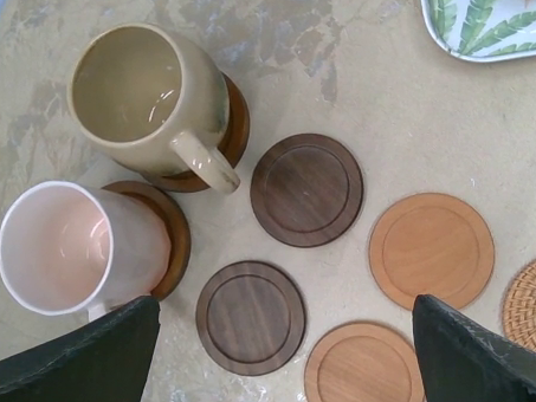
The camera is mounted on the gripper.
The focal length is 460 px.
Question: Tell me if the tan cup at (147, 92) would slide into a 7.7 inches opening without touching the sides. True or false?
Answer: true

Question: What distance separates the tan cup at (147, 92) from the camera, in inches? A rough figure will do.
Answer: Depth: 14 inches.

